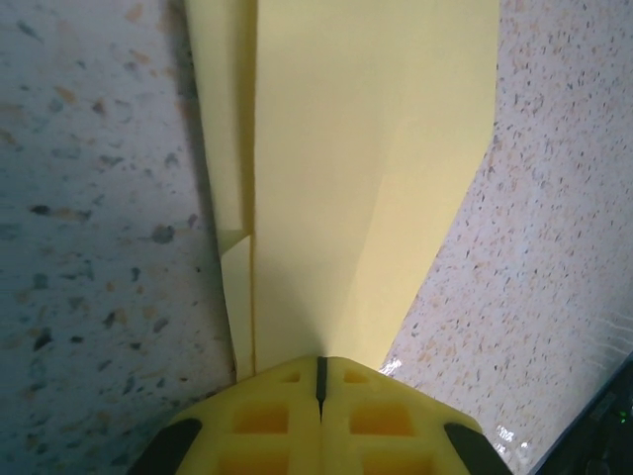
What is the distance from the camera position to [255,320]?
0.256ft

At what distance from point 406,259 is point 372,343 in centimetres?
2.5

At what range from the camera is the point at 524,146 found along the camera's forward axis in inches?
5.34

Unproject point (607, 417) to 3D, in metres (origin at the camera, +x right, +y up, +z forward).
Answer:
(0.231, -0.143, 0.302)

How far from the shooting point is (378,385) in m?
0.074

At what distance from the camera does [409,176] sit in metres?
0.098

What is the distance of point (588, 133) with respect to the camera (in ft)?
0.560

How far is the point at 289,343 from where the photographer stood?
0.085m

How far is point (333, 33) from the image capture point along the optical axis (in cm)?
7.4

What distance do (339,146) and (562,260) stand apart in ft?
0.525

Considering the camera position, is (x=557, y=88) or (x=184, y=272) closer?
(x=184, y=272)

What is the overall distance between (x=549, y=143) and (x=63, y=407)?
169mm

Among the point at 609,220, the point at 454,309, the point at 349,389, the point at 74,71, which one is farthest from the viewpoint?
the point at 609,220

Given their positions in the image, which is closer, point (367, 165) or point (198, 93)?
point (198, 93)

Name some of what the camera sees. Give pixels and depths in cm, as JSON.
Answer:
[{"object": "part-folded sheet", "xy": [366, 148], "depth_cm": 8.6}]

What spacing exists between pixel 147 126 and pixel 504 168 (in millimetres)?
116

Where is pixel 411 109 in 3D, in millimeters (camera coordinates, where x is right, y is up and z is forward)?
(23, 31, 93)

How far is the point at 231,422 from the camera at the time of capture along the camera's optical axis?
0.065 m
